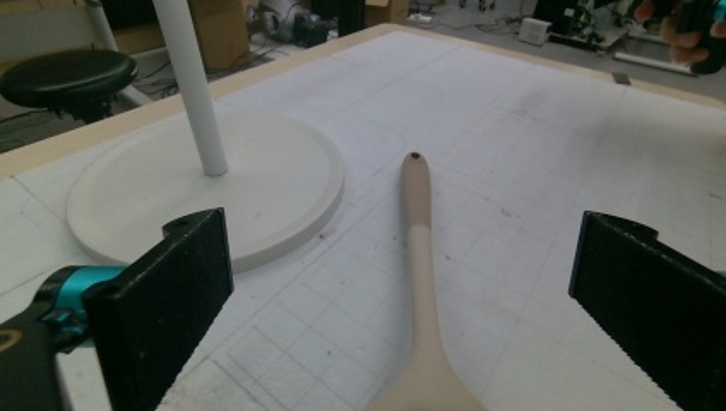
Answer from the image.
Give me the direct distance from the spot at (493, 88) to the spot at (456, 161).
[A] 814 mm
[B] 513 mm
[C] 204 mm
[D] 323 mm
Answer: C
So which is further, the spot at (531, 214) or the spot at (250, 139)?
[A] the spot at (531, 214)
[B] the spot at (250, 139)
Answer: B
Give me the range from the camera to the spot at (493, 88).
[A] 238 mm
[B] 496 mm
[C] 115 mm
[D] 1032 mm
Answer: B
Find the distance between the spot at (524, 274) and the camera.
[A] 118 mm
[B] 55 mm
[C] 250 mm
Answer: C
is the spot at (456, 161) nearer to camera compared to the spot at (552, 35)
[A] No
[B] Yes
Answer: B
